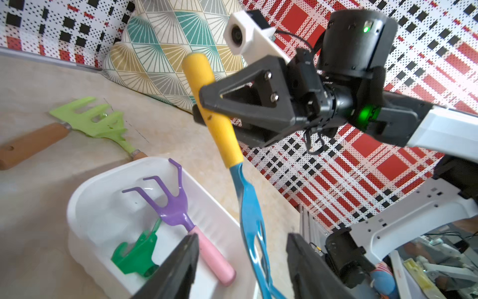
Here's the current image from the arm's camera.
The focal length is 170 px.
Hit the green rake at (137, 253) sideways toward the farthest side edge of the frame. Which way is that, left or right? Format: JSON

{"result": "right"}

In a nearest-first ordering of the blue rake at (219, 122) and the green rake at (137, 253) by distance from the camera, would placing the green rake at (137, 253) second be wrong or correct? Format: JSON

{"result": "correct"}

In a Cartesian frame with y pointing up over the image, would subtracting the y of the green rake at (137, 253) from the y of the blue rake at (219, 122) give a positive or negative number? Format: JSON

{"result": "positive"}

